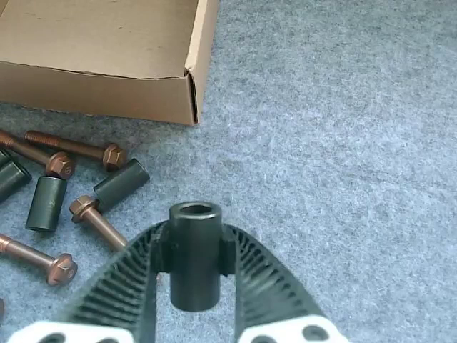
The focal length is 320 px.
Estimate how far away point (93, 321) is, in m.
0.08
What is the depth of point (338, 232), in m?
0.22
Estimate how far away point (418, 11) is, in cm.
28.8
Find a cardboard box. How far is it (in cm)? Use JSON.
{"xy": [131, 58], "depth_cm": 26.8}
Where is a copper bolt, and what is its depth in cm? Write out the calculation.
Location: (83, 209)
Endpoints: (72, 203), (122, 235)
Apparent span = √((122 - 72)² + (235 - 203)²) = 59 px
True span ≈ 3.9 cm
Depth = focal length × true span / apparent span = 320 × 3.9 / 59 = 21.2 cm
